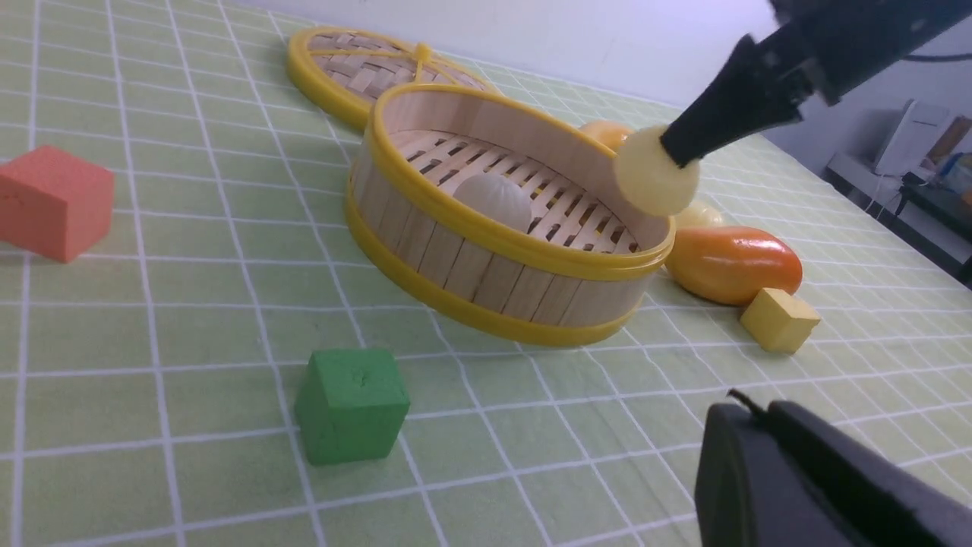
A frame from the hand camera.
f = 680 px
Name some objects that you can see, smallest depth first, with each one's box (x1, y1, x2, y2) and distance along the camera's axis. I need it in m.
- green block: [295, 349, 410, 466]; 0.270 m
- red block: [0, 146, 114, 263]; 0.300 m
- round wooden steamer basket: [345, 84, 674, 346]; 0.379 m
- yellow block: [740, 288, 821, 354]; 0.501 m
- orange squash: [665, 226, 803, 306]; 0.507 m
- woven bamboo lid: [287, 27, 496, 131]; 0.577 m
- orange squash: [579, 120, 633, 152]; 0.689 m

